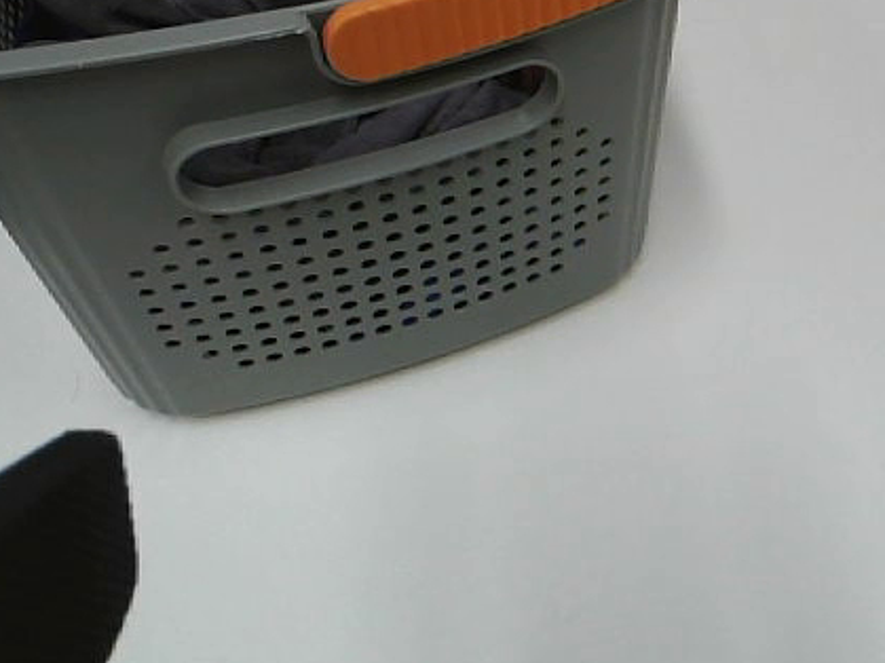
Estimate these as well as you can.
What's the sideways correction so the jaws line up with the grey basket at pixel 381,252?
Options: left by 5.2 centimeters | right by 5.2 centimeters
left by 5.2 centimeters
What forward advance puts the fingertips level with the grey basket at pixel 381,252?
Options: 41.4 centimeters | 22.9 centimeters | 75.0 centimeters | 135.8 centimeters
22.9 centimeters
